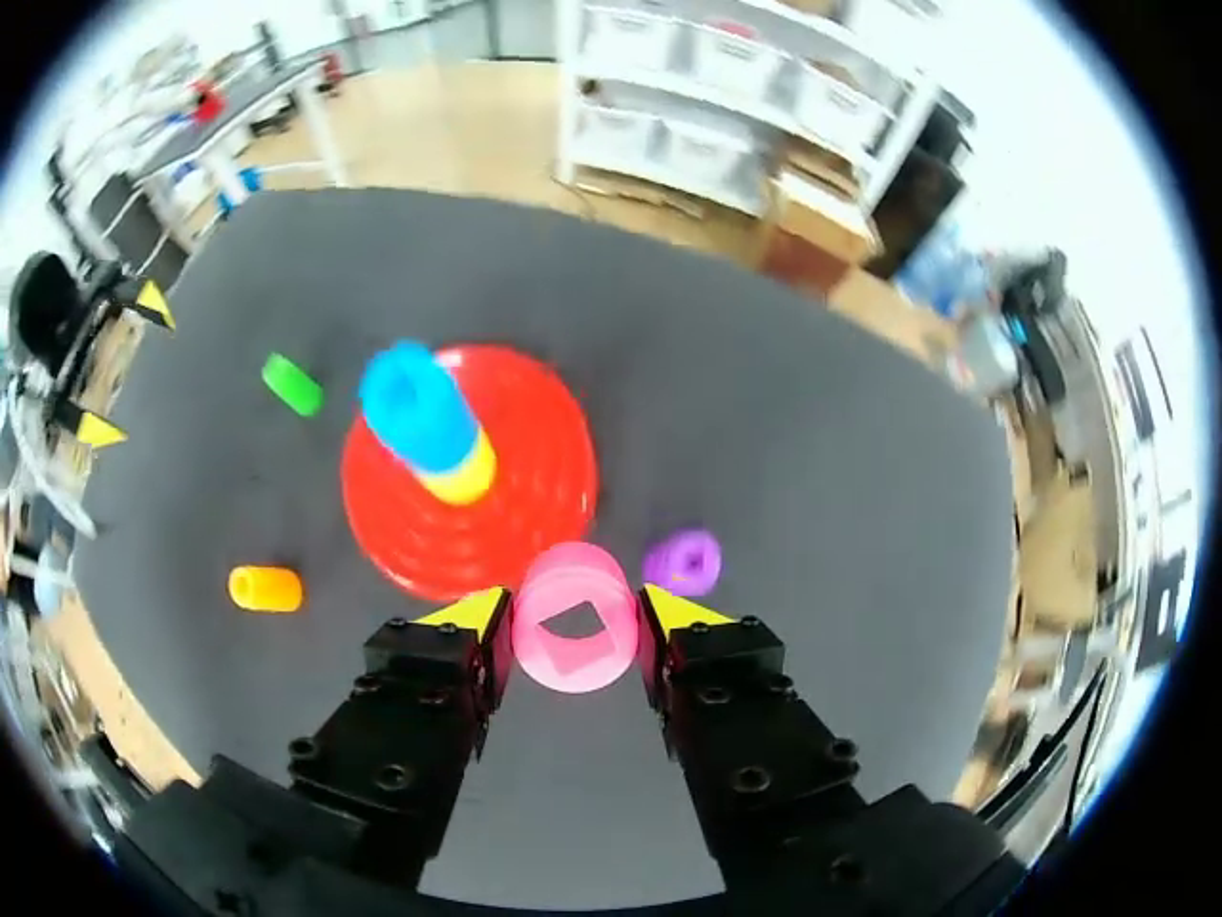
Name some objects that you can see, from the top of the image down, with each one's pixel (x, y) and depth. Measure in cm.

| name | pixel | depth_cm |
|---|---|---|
| white storage bin | [608, 132] | 121.4 |
| white storage bin | [701, 153] | 116.7 |
| white shelf | [648, 170] | 130.0 |
| cardboard box | [812, 234] | 104.2 |
| green block | [287, 381] | 22.8 |
| red plate | [543, 493] | 23.4 |
| purple ring | [688, 562] | 20.3 |
| orange cylinder | [287, 593] | 20.7 |

